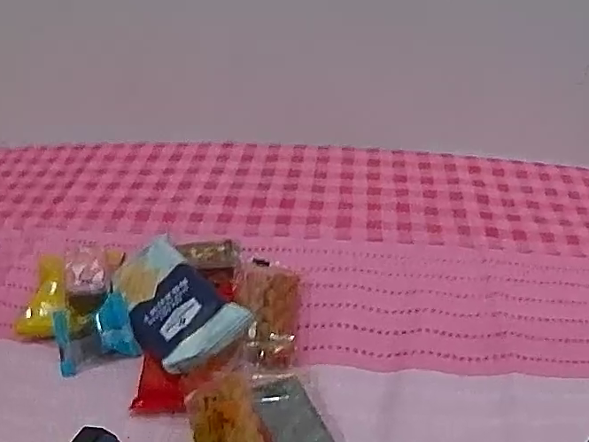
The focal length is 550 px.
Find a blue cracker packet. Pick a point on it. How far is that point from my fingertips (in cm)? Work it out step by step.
Where the fingertips would meet: at (359, 426), depth ≈ 12.9 cm
Blue cracker packet: at (181, 321), depth ≈ 32.2 cm
Ahead = object depth − fingertip depth = 32.2 − 12.9 = 19.3 cm
Right of the fingertips ≈ -10.7 cm
Down from the fingertips ≈ -0.9 cm
Straight-line distance = √(ahead² + right² + down²) = √(19.3² + (-10.7)² + (-0.9)²) = 22.1 cm
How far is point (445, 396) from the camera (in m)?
0.33
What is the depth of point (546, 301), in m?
0.40
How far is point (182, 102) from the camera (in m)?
0.54
